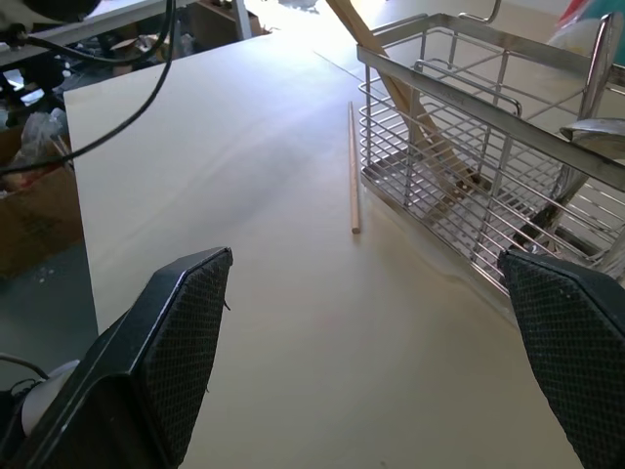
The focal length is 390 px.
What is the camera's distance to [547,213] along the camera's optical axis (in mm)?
235

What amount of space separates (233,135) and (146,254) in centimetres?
20.0

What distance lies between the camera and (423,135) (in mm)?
307

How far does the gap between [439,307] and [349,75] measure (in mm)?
405

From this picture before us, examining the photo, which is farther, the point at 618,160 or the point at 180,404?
the point at 618,160

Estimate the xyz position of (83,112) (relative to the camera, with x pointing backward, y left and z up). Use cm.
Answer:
(-57.0, 33.5, 18.2)

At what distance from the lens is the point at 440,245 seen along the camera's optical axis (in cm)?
32.5

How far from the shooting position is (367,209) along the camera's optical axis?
36.9 cm

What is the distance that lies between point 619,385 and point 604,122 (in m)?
0.128

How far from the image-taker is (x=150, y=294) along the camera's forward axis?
0.233 feet

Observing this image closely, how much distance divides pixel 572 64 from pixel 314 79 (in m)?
0.402

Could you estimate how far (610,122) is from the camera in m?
0.145

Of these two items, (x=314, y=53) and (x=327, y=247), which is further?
(x=314, y=53)

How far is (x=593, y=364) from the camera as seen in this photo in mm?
66

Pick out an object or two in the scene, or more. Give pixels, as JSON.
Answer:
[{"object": "wire basket", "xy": [468, 146]}]

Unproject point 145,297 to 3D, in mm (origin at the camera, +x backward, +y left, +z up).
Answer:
(-71, 30, -12)

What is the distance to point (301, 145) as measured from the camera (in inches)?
17.93

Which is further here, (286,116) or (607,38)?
(286,116)
